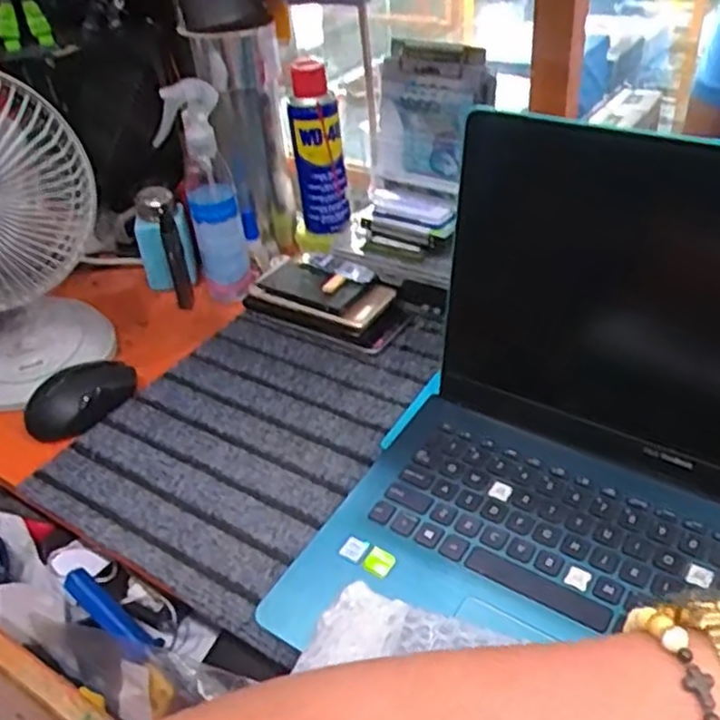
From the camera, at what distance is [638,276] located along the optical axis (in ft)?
1.958

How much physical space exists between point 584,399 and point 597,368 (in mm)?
30

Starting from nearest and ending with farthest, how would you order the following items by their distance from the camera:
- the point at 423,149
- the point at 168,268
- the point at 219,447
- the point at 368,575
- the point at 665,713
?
the point at 665,713
the point at 368,575
the point at 219,447
the point at 423,149
the point at 168,268

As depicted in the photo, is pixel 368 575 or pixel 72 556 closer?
pixel 368 575

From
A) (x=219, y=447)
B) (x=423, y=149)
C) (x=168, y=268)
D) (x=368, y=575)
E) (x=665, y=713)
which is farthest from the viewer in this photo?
(x=168, y=268)

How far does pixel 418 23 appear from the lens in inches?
53.10

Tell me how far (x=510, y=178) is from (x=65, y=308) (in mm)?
449

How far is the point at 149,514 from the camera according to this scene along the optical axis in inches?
21.41

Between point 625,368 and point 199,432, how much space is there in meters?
0.372

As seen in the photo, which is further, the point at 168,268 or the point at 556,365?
the point at 168,268

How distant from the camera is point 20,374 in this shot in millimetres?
678

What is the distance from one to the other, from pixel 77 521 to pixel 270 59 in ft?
1.537

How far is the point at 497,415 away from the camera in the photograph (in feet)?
1.818

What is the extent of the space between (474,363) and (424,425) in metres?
0.073

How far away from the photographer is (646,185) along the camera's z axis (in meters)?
0.561

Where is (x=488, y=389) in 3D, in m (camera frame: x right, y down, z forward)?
(0.102, 0.023, 0.573)

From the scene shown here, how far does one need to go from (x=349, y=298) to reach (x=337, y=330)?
0.106ft

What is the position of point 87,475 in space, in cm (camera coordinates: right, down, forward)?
(-22.1, 9.4, 58.5)

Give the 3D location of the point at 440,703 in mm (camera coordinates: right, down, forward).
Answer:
(30, 128, 269)

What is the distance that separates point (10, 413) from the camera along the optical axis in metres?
0.669

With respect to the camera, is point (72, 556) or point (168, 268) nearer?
point (72, 556)

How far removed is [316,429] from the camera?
1.971 ft

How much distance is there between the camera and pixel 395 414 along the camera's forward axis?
603 millimetres
